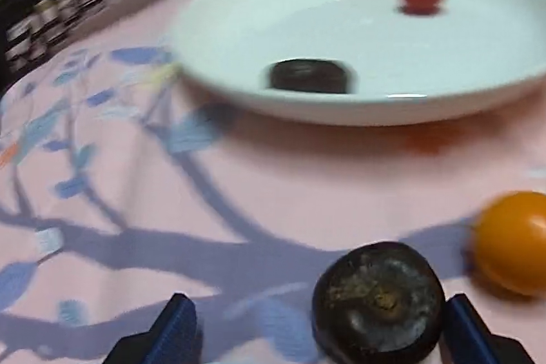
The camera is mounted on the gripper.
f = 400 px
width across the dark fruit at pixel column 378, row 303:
4.0 cm
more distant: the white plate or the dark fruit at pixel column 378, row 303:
the white plate
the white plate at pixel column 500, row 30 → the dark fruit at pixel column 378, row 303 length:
21.6 cm
